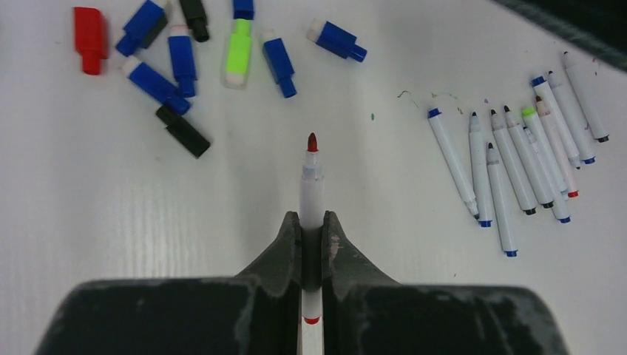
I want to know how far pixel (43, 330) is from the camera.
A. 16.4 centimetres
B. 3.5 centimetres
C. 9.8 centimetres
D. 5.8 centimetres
A.
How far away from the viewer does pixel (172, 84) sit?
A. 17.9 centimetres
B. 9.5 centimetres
A.
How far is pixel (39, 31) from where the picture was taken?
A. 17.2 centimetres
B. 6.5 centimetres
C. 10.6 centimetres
A.
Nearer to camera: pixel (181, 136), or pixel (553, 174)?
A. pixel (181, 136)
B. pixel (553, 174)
A.
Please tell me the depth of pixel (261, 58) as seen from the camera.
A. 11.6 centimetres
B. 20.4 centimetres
B.
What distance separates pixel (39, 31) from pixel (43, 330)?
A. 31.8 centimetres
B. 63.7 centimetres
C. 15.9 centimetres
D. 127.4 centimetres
C.
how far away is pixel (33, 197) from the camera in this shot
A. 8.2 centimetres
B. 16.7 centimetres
B.
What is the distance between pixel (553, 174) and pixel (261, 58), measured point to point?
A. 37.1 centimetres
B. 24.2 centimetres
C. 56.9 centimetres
B.
